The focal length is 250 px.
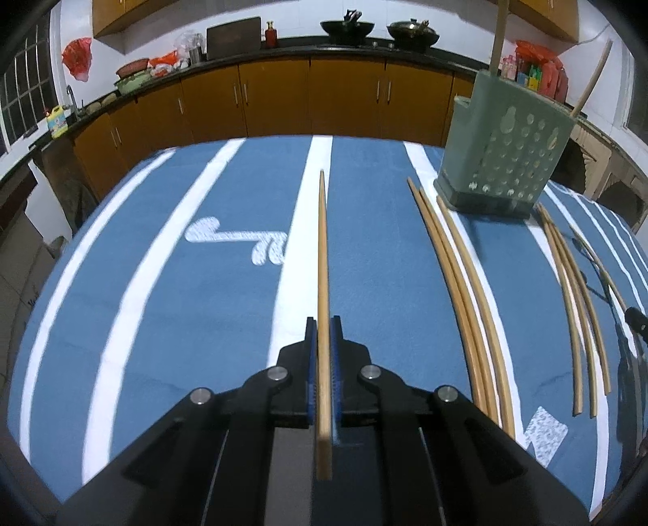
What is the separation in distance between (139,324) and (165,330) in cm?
2.6

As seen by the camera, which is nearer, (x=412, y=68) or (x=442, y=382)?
(x=442, y=382)

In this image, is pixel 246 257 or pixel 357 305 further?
pixel 246 257

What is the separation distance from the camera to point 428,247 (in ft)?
0.62

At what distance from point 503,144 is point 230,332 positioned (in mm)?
261

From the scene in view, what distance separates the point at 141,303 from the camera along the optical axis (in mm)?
151

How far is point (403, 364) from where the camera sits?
0.13m

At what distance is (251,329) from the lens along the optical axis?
14.3cm

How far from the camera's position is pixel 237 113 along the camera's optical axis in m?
1.14

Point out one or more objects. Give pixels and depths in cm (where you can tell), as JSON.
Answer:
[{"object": "blue striped cloth", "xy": [161, 283], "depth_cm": 16.3}, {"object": "wooden chopstick", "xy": [322, 250]}, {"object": "green perforated utensil holder", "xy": [502, 157], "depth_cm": 16.7}]

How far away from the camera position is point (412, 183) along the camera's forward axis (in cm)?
24.5

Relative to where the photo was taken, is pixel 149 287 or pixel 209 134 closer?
pixel 149 287

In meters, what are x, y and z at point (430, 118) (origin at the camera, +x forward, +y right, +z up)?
(1.106, 0.591, 0.799)

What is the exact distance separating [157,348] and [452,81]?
1498 millimetres

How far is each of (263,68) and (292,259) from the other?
1.29 meters

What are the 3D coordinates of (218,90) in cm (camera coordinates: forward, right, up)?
(102.3, -57.2, 95.0)

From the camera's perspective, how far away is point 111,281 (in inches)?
6.37

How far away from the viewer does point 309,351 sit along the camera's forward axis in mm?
89
